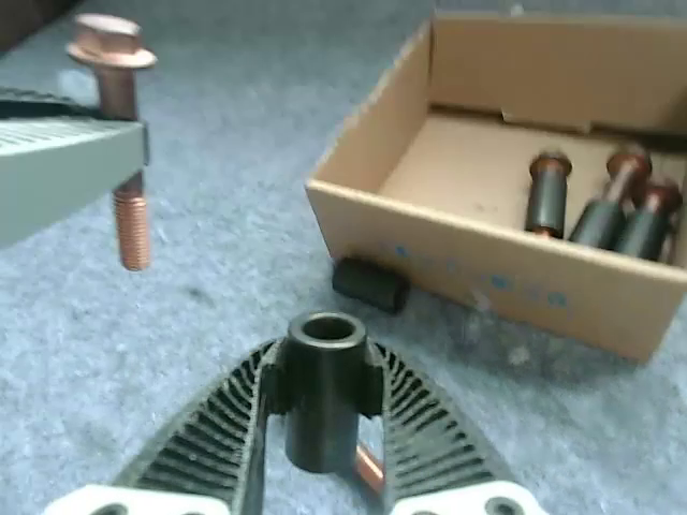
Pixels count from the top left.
Question: If I'm looking through this camera, how far away is the spare sleeve at (370,284)?
A: 980 millimeters
B: 108 millimeters
C: 226 millimeters
D: 470 millimeters
Answer: C: 226 millimeters

Question: What depth would a depth sensor at the camera report for point (480,325)?
A: 870 millimeters
B: 217 millimeters
C: 434 millimeters
D: 1744 millimeters
Answer: B: 217 millimeters

Question: The black sleeve at (322,397) or point (242,261): which one is farther away from the camera?
A: the black sleeve at (322,397)
B: point (242,261)
Answer: B: point (242,261)

Question: From where this photo was taken, how far away is point (146,483)?
A: 162 millimeters
B: 76 millimeters
Answer: B: 76 millimeters

Question: Which sits further from the lens, point (417,280) or point (212,131)?
A: point (417,280)
B: point (212,131)
Answer: B: point (212,131)

